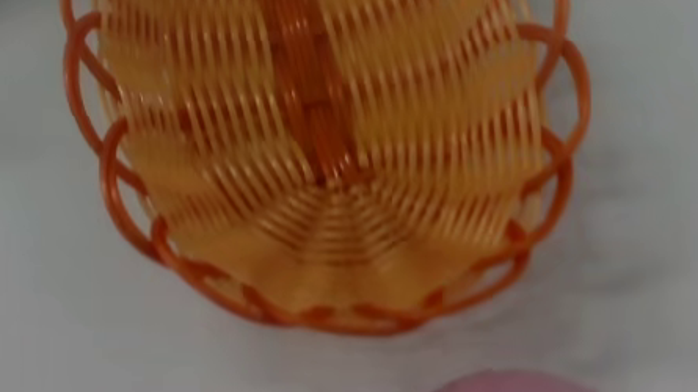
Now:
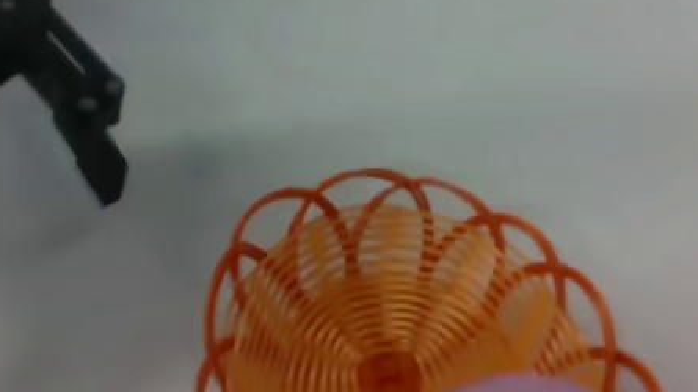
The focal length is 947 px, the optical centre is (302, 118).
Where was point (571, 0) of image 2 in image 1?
out of view
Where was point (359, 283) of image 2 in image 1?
out of view
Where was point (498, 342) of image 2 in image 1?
out of view
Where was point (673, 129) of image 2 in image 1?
out of view
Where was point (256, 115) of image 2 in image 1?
out of view
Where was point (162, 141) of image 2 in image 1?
out of view
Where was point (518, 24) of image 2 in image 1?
out of view
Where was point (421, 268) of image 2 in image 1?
out of view
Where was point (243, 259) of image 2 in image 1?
out of view
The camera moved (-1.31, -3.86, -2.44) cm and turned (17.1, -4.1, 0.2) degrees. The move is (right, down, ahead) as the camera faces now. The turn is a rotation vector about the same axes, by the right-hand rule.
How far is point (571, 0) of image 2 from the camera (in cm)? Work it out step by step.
In image 1: out of view, so can't triangulate
Estimated depth ≈ 43.4 cm
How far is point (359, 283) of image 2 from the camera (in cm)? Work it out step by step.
In image 1: out of view, so can't triangulate
Estimated depth ≈ 31.6 cm
